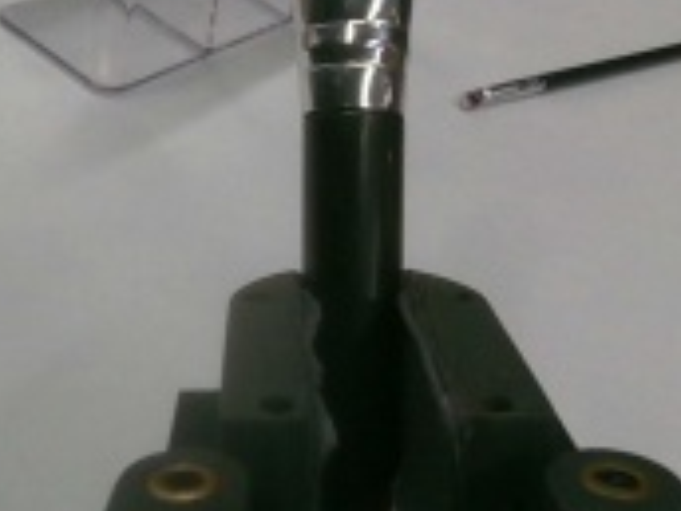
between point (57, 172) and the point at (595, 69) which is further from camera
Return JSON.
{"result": "point at (595, 69)"}
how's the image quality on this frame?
Blurry, low-res and a bit dim
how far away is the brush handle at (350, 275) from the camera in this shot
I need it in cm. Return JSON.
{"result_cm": 8.5}
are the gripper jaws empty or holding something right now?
They're holding a dark cylindrical handle with a shiny metal band.
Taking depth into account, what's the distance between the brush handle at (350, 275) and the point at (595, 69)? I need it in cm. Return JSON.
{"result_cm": 26.6}
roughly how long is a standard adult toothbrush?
Usually around 18 to 20 cm.
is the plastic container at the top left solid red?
No, it's clear, see-through plastic.
